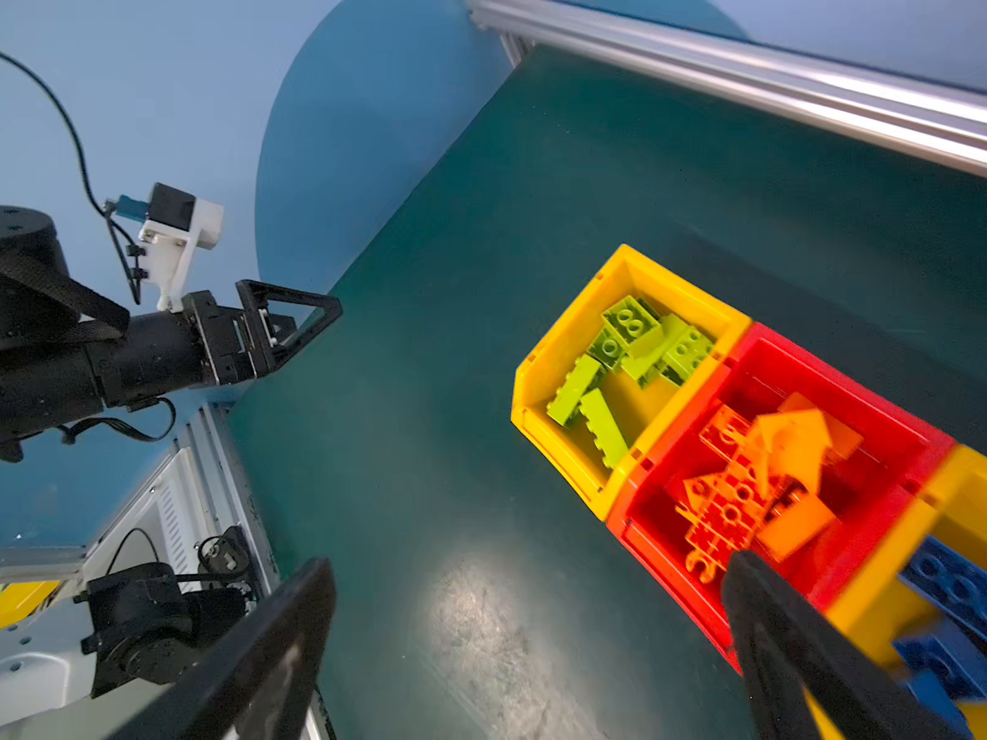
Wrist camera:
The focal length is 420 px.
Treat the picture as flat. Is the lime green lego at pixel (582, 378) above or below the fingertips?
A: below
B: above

B

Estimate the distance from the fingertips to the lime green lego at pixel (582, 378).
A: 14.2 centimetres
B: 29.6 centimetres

B

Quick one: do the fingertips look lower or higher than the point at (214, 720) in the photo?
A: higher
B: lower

A

